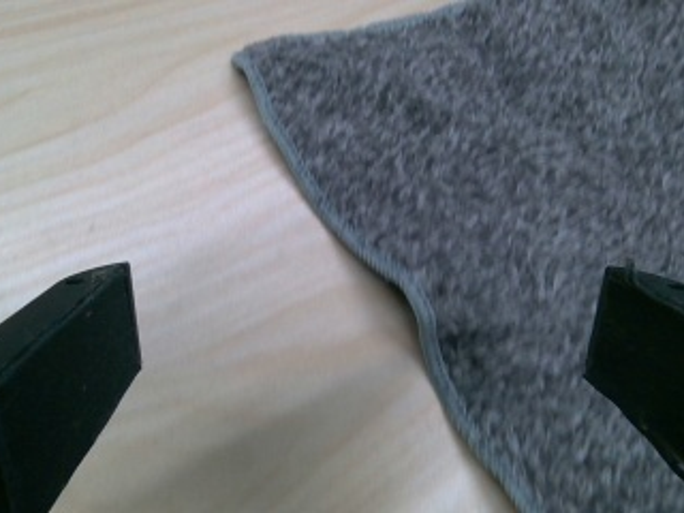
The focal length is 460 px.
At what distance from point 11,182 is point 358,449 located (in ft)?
0.44

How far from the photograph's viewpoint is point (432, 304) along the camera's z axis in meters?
0.15

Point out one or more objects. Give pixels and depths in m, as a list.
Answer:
- cloth (554, 180): 0.188 m

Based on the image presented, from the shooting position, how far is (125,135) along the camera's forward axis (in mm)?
155

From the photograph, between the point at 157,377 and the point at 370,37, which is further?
the point at 370,37

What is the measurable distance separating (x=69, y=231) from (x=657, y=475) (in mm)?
197

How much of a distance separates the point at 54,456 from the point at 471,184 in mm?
155

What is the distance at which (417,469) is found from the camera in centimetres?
13.4

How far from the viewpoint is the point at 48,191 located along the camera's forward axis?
0.464ft

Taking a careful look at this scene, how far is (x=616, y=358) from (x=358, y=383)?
72 mm

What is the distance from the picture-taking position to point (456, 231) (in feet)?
0.55

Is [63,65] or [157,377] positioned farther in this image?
[63,65]

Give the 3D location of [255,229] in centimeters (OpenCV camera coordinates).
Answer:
(-2.9, -0.9, 15.2)

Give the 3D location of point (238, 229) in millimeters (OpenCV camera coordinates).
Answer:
(-34, -9, 150)

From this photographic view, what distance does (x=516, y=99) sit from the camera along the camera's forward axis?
0.20 m

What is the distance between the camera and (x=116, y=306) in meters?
0.08

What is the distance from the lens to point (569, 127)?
0.20 metres
